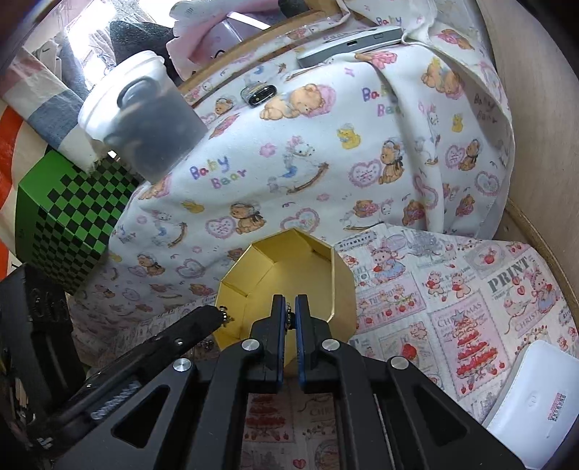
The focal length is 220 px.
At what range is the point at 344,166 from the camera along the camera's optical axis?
0.491 ft

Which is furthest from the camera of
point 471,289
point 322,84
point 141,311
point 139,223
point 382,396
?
point 141,311

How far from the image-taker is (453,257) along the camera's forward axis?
0.16 m

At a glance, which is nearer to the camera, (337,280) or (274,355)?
(274,355)

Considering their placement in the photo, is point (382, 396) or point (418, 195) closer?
point (382, 396)

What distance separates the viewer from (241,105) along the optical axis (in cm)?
17.0

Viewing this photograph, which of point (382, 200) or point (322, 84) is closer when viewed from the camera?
point (322, 84)

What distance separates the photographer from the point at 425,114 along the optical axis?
112 mm

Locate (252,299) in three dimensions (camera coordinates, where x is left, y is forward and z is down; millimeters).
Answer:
(37, 218, 56)

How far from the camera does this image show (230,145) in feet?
0.43

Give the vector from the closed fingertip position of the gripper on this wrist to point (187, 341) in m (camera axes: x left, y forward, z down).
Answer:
(0.064, -0.012, 0.024)

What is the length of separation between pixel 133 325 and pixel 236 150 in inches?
15.16

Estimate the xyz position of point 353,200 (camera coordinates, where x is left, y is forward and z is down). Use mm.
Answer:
(-54, 180, -36)

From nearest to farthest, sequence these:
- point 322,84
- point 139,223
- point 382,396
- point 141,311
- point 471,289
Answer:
point 382,396, point 322,84, point 471,289, point 139,223, point 141,311

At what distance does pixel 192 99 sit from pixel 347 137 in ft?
0.59

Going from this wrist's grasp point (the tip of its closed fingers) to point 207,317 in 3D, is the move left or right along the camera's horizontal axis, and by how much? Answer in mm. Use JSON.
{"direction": "left", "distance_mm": 57}

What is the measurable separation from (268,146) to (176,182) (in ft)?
0.24

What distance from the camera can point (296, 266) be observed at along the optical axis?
212mm

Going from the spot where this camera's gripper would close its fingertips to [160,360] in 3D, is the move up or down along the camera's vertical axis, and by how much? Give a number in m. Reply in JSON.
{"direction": "down", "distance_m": 0.024}

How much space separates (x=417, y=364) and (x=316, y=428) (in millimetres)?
84

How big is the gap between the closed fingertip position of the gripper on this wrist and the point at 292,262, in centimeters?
8.9

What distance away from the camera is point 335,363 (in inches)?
2.79

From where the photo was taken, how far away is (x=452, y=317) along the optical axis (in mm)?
126

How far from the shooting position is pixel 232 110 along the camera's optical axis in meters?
0.17

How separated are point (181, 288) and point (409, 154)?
0.28 meters

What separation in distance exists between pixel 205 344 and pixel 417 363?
0.680 ft

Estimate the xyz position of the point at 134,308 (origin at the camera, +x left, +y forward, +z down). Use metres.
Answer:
(0.248, 0.280, 0.104)
